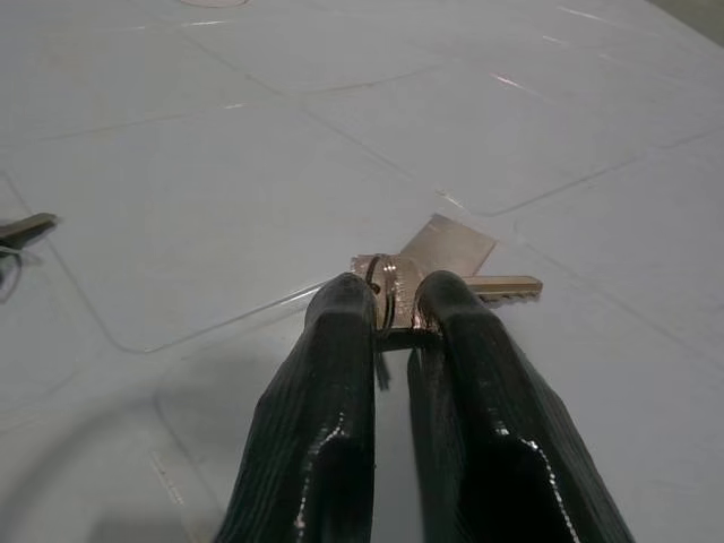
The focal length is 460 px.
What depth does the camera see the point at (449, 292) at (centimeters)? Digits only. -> 9.3
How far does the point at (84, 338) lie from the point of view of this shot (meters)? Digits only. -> 0.108
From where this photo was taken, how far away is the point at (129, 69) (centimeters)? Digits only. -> 22.1
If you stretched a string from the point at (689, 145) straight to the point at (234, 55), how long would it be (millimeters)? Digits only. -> 235
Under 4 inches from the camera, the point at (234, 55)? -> no
